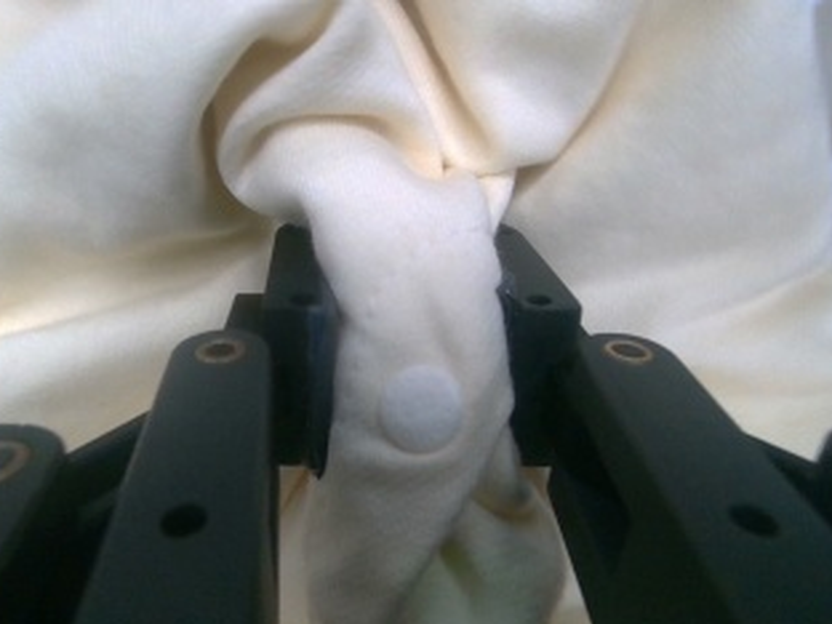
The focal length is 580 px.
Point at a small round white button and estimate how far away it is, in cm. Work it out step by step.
Position in the image: (422, 409)
Edges: (422, 366), (422, 452)
Apparent size = 452 - 366 = 86 px
Physical size: about 1.2 cm
Depth = focal length * physical size / apparent size = 580 * 1.2 / 86 = 8.1 cm
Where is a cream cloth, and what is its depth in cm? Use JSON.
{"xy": [417, 332], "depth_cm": 8.4}
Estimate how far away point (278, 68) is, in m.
0.088
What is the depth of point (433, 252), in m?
0.086
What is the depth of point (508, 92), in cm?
9.4
